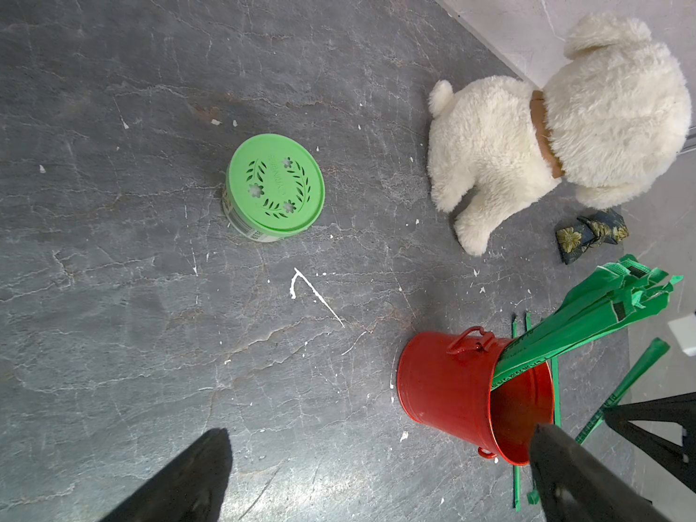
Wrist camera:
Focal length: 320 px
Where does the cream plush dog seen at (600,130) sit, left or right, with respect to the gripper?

The answer is right.

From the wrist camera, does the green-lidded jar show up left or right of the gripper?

Left.

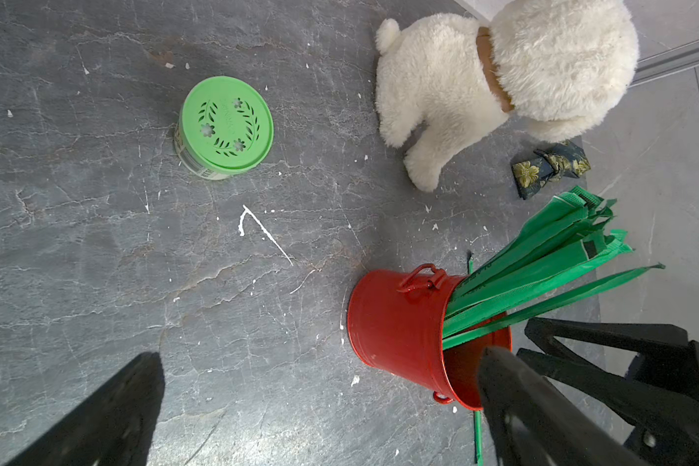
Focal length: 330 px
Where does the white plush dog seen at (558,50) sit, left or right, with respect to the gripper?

The answer is right.

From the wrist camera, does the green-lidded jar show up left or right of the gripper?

Left.

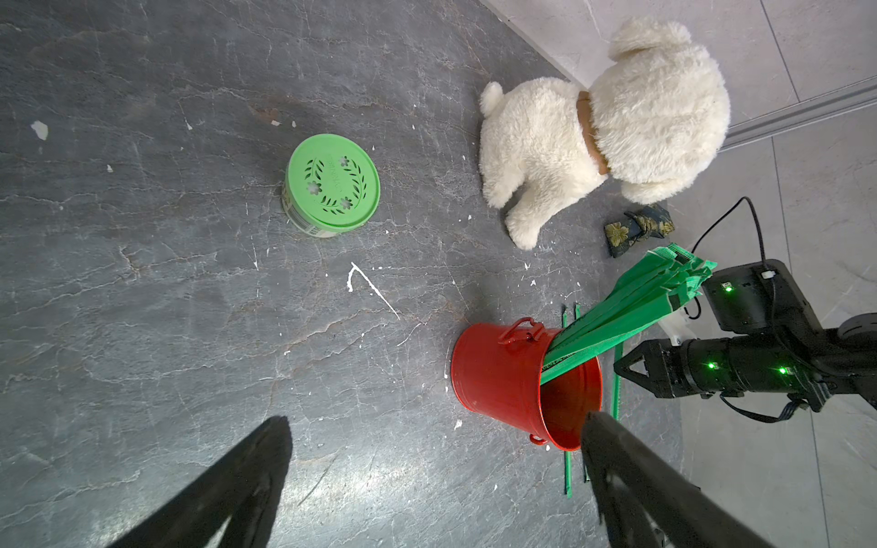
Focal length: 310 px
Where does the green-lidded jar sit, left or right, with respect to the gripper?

The answer is left.

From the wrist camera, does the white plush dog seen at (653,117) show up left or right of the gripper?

Right.

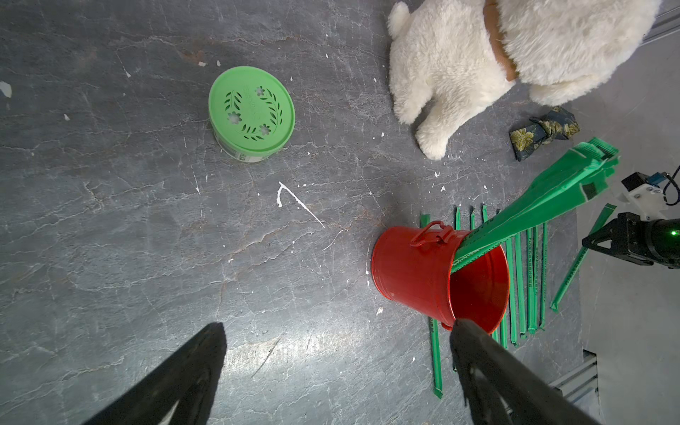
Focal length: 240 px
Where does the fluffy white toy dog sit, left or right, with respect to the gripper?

The answer is right.

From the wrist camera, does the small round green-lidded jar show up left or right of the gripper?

Left.

